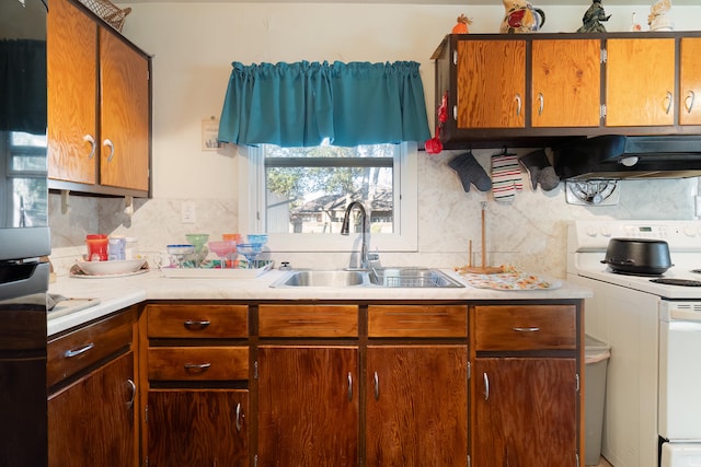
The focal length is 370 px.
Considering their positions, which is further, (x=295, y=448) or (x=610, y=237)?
(x=610, y=237)

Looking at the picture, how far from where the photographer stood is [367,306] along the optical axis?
154cm

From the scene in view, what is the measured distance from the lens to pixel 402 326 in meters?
1.53

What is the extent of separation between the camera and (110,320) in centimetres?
136

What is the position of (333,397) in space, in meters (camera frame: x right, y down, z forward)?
(-0.07, 0.67, 1.52)

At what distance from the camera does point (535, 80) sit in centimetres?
182

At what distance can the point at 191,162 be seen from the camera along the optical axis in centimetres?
220

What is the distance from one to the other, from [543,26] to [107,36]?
2.34m

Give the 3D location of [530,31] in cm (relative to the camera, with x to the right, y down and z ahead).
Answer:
(91, -103, 188)

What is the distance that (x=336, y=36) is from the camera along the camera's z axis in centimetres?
216

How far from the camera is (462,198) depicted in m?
2.18

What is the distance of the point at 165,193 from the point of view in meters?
2.21

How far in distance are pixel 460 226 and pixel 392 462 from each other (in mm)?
1273

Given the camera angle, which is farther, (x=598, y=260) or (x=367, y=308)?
(x=598, y=260)

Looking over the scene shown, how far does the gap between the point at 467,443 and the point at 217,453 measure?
103 cm

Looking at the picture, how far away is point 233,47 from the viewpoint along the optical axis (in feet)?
7.13

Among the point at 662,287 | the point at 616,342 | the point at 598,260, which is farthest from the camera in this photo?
the point at 598,260

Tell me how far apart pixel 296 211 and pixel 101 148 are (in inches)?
40.3

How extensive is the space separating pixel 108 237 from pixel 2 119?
4.91 feet

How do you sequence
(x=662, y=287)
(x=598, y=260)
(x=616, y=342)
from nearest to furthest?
(x=662, y=287)
(x=616, y=342)
(x=598, y=260)

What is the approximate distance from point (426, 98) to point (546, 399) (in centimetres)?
164

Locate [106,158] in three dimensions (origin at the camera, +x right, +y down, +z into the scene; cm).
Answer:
(-117, -36, 178)

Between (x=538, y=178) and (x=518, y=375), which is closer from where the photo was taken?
(x=518, y=375)
